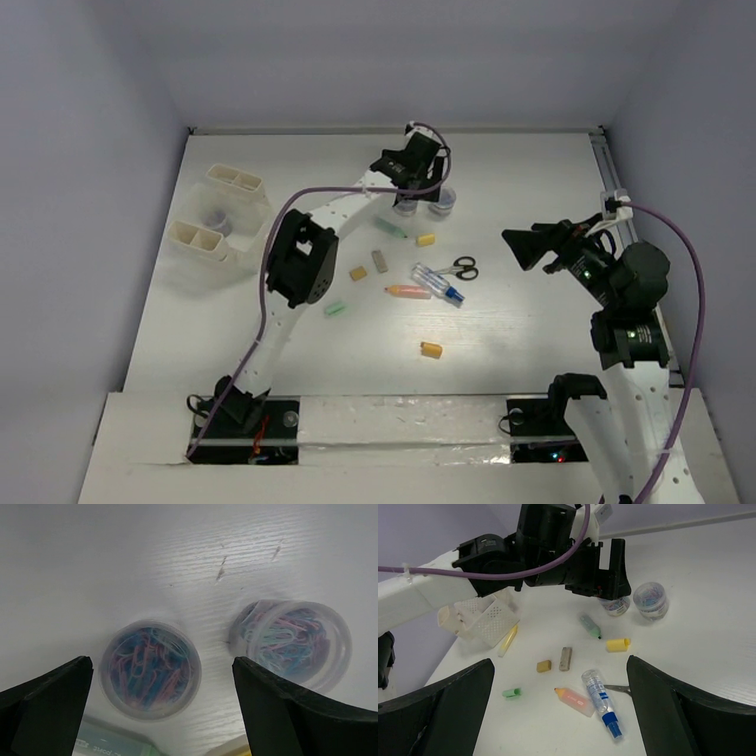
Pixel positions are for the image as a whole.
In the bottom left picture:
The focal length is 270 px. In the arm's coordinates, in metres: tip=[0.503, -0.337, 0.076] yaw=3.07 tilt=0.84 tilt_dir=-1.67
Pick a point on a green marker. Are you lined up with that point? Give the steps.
Green marker: pixel (119, 750)
Going straight down, the gripper lands at: (161, 659)
Error right in the picture ≈ -0.032 m
Error up in the picture ≈ -0.071 m
Picture right, in the arm's axes = (cos(yaw), sin(yaw)) = (cos(3.07), sin(3.07)) = (-0.997, 0.072)
Picture up, in the arm's axes = (-sin(yaw), cos(yaw)) = (-0.072, -0.997)
Move = error right · picture right + error up · picture up = -0.032 · (-0.997, 0.072) + (-0.071) · (-0.072, -0.997) = (0.037, 0.068) m
New position = tip + move = (0.503, -0.337) + (0.037, 0.068) = (0.540, -0.269) m
Length of the move = √(0.037² + 0.068²) = 0.077 m
Lined up (within 0.02 m)? 0.077 ≥ 0.02, so no
